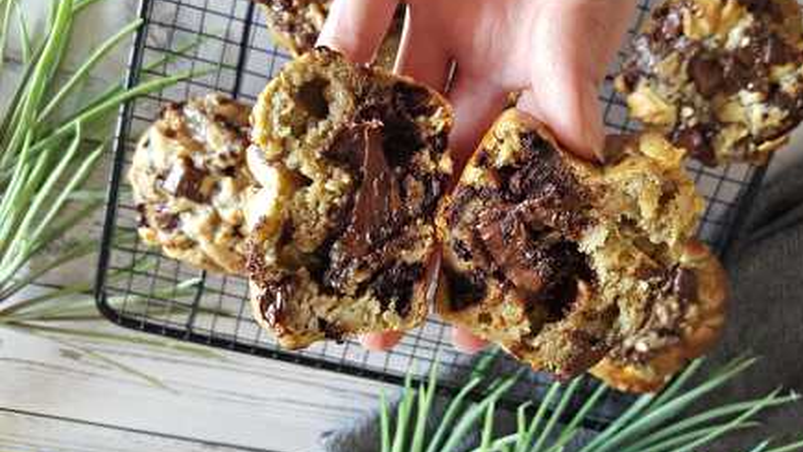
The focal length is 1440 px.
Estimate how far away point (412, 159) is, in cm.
44.8
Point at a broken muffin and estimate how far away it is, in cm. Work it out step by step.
Location: (344, 200)
Opposite edges: (333, 336), (355, 67)
Apparent span = √((355 - 333)² + (336 - 67)²) = 270 px
Real span ≈ 8.3 cm
Distance = focal length · real span / apparent span = 1440 · 8.3 / 270 = 44.3 cm
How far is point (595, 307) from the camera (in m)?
0.456
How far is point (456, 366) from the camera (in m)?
0.637
